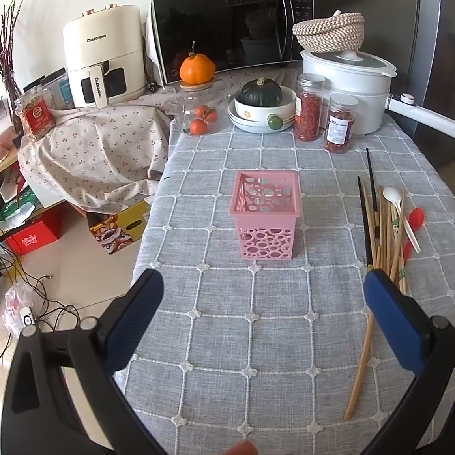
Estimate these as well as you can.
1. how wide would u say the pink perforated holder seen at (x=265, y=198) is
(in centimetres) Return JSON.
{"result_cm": 7.4}
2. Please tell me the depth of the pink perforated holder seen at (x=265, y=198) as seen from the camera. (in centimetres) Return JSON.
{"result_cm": 33.3}
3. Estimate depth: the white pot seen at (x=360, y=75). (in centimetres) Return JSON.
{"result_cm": 41.9}
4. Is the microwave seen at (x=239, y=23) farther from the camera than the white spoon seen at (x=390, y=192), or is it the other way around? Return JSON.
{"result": "microwave"}
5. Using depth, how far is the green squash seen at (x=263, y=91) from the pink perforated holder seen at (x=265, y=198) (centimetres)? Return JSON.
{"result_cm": 30.3}
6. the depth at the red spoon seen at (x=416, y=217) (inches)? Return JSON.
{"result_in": 14.0}
